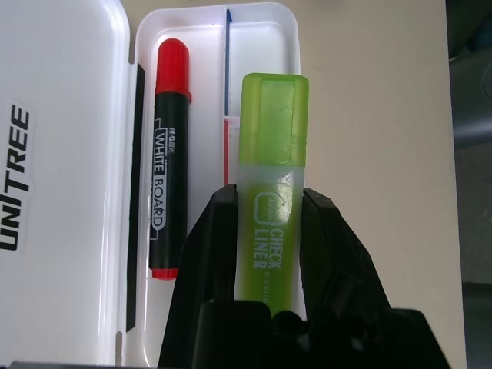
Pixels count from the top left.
1. Hey, how wide's the marker @ (173, 96)? Roughly is fine.
17 millimeters
2. What would a ruler say the marker @ (173, 96) is, lengthwise? Roughly is fine.
125 millimeters
3. Which of the marker @ (173, 96) or the green highlighter @ (274, 100) is the shorter distance from the camera?
the green highlighter
